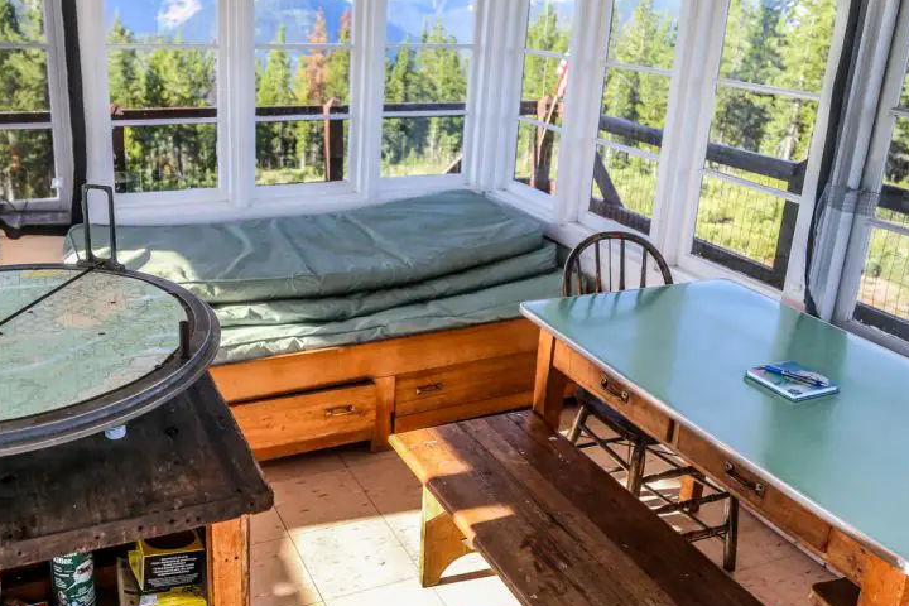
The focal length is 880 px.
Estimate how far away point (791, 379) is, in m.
2.182
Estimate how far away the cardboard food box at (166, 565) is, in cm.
177.3
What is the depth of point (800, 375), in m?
2.201
